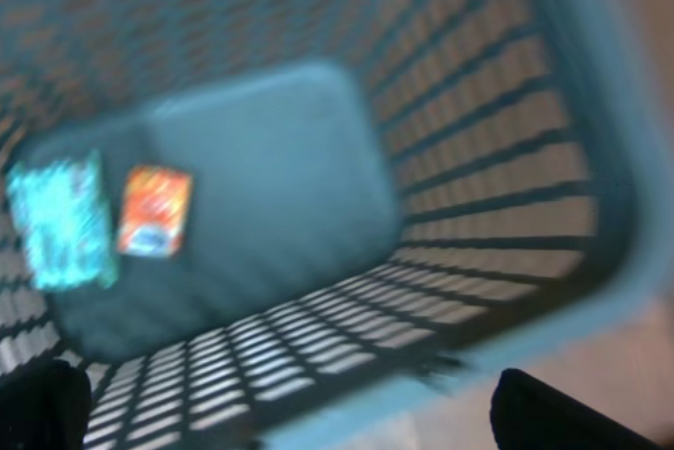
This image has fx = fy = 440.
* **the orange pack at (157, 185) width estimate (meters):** 0.055
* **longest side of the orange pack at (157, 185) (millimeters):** 82
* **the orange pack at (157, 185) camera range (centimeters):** 40.5
